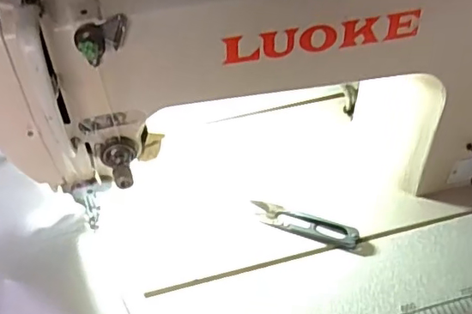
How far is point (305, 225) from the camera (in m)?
0.465
